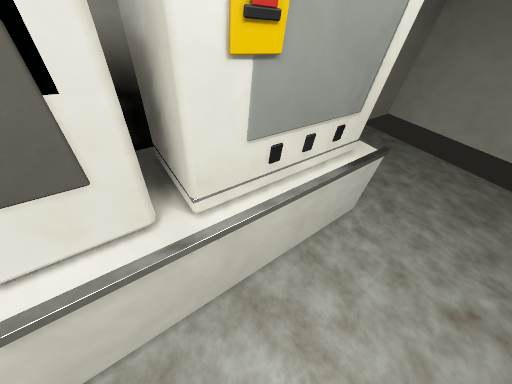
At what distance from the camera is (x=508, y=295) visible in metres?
2.091

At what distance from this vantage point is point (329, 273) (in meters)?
2.064

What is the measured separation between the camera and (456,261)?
2332 mm

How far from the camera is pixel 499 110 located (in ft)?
13.804

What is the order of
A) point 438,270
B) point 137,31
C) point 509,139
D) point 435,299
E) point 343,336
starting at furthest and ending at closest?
point 509,139 > point 438,270 > point 435,299 > point 343,336 > point 137,31

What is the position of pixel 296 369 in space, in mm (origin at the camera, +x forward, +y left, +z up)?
(1490, -286, -1255)

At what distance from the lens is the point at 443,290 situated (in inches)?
81.00

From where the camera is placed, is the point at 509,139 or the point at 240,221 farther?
the point at 509,139

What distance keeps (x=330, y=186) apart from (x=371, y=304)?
3.682 feet

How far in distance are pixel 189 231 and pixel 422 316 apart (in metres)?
2.135

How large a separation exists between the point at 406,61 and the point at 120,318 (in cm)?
650.6

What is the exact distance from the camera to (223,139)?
3.586 feet

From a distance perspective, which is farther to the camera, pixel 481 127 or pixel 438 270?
pixel 481 127

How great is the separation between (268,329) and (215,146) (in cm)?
146.4

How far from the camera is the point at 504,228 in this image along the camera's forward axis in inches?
110.88

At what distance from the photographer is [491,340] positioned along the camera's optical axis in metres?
1.766

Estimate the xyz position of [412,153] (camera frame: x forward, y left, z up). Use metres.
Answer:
(4.165, -3.092, 0.761)

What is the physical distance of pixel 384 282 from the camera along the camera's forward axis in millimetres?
2055

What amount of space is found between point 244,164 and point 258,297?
1.207 meters

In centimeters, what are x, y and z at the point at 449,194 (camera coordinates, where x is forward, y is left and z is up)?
(326.3, -299.6, -3.9)

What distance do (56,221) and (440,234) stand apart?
3.593 metres

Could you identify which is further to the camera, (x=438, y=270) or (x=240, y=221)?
(x=438, y=270)

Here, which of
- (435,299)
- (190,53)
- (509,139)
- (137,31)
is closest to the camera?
(190,53)
